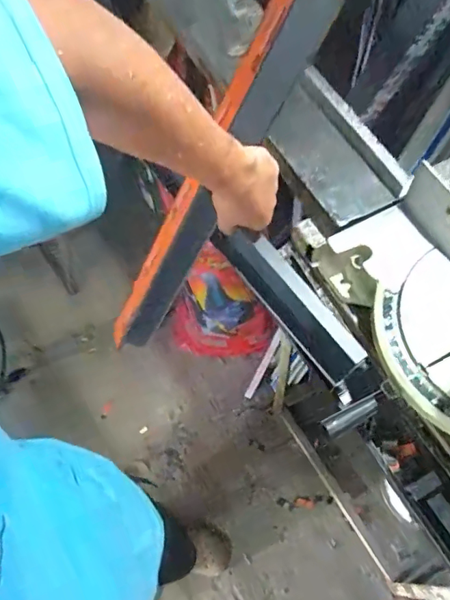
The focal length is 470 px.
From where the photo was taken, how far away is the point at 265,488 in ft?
4.30

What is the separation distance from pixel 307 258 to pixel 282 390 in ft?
2.52

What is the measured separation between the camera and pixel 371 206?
0.71 m

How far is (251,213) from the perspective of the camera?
56.6 centimetres

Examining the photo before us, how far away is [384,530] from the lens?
1.27m

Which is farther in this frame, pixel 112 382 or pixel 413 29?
pixel 112 382

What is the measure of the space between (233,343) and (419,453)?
0.86 m

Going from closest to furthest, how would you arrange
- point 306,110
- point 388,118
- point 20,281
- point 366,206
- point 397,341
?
point 397,341, point 366,206, point 306,110, point 388,118, point 20,281

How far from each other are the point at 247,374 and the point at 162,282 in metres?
0.84

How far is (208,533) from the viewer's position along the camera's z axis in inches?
50.11

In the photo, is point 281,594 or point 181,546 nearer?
point 181,546

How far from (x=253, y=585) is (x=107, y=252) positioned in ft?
3.55

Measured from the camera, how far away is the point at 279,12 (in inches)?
19.62

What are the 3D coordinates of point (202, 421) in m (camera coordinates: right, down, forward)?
(-0.068, 0.387, 1.440)

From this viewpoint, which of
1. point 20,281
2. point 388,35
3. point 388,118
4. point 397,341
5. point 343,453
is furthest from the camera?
point 20,281

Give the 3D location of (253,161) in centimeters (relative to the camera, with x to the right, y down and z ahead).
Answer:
(3.2, -13.6, 51.4)

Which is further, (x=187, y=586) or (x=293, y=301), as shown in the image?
(x=187, y=586)

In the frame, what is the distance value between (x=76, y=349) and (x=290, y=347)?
718 mm

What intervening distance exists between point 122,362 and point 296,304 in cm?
99.4

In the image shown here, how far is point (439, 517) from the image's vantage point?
1.718 feet

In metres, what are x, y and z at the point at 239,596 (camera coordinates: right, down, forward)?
(0.036, 0.823, 1.174)

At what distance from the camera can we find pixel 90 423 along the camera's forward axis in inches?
58.10

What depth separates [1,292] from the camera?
150.3 cm
